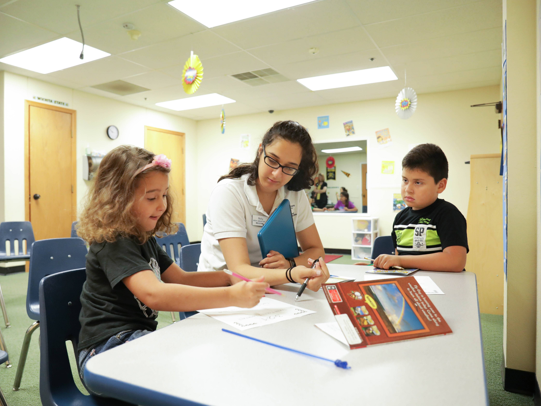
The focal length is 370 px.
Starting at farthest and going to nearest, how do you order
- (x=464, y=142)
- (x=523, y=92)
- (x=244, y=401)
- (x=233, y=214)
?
(x=464, y=142) → (x=523, y=92) → (x=233, y=214) → (x=244, y=401)

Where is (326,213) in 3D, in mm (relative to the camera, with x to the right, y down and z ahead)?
(1030, 198, 6887)

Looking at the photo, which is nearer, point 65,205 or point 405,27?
point 405,27

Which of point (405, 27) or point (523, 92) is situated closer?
point (523, 92)

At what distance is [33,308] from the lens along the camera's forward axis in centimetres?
191

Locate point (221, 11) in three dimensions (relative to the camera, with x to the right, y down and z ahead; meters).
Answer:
(-0.44, -1.71, 3.32)

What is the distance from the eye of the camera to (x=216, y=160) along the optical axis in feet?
25.1

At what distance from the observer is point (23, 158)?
4908mm

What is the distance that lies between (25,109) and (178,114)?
2.84 metres

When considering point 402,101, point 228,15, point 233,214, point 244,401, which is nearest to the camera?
point 244,401

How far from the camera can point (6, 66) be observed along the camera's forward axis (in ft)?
14.8

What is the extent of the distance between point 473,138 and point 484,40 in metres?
2.01

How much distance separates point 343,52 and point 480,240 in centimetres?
245

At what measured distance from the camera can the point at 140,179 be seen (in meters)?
1.17

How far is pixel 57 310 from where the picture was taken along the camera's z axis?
1099 mm

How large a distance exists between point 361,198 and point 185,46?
401 cm

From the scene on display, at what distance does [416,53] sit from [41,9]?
3814mm

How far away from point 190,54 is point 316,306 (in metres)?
3.87

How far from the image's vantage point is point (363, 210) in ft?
21.7

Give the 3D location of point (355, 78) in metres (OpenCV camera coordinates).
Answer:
(1.19, -1.74, 5.27)

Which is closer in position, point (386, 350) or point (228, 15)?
point (386, 350)

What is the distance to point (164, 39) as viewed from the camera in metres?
3.82

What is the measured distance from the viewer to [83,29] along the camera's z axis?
11.7ft
